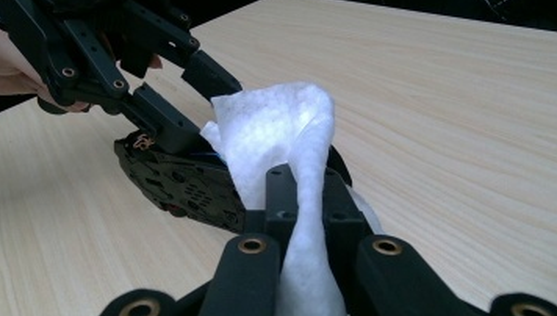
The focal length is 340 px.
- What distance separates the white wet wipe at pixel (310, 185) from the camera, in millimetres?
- About 90 mm from the camera.
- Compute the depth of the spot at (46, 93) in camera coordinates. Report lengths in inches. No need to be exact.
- It's roughly 8 in from the lens.
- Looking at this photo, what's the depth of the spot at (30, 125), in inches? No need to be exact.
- Estimated at 15 in.
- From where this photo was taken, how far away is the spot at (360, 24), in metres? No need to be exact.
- I'd say 0.45 m.
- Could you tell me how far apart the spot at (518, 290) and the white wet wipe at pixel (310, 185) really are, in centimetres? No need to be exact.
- Close to 15 cm.
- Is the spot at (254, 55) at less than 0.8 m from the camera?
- yep
